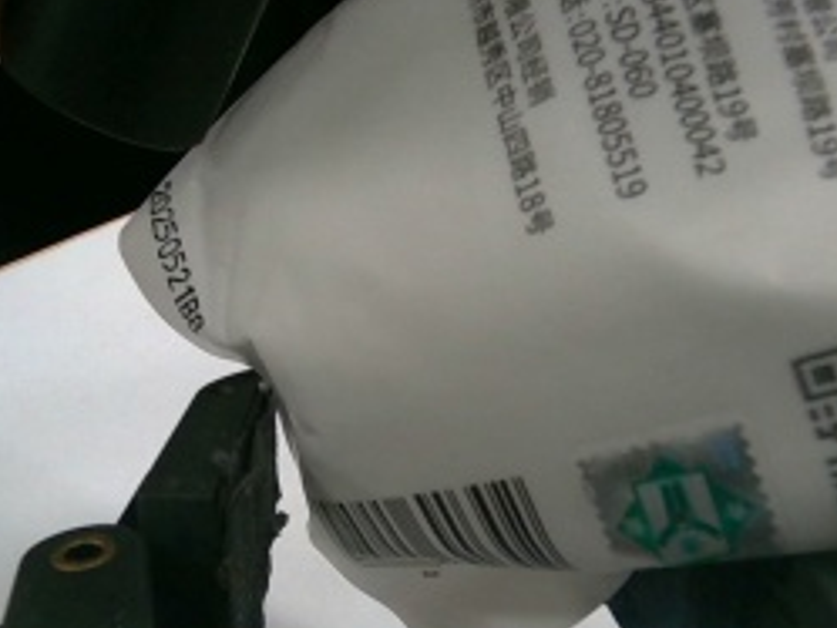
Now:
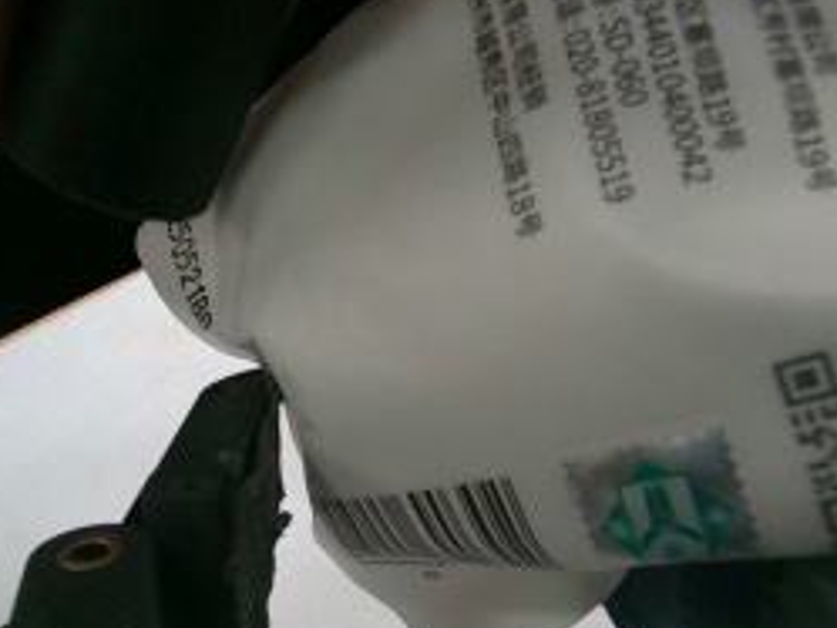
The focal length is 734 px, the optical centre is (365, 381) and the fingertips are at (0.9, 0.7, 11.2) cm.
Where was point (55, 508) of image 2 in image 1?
[45, 436]
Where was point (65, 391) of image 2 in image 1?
[57, 322]
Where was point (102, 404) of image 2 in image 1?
[94, 338]
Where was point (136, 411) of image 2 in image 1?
[127, 345]
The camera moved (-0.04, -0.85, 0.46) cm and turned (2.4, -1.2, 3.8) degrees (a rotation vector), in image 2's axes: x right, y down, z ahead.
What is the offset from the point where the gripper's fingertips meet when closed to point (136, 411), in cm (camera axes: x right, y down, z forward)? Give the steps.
Same point in image 1: (127, 345)
Lens distortion: small
With the camera's turn undone = (127, 345) rotated by (-2.4, 1.2, -3.8) degrees = (143, 391)
Disparity in y = 391 - 411 = -20 px
Pixels from centre = 391 - 381 = 10 px
Depth = (focal length * move down - pixels from centre * move ahead) / disparity = (734 * (-0.85) - 10 * 0.46) / (-20) = (-623.9 - 4.6) / (-20) = -628.5 / (-20) = 31.4 cm
Right of the camera = (x - centre x) * depth / focal length = (136 - 365) * 31.4 / 734 = -9.8 cm
Down from the camera = (y - centre y) * depth / focal length = (411 - 381) * 31.4 / 734 = 1.3 cm
From the fingertips = (right, down, depth) - fingertips = (-9.8, 1.3, 31.4) - (0.9, 0.7, 11.2) = (-10.7, 0.6, 20.2) cm
Would the fingertips close on that exact spot? no
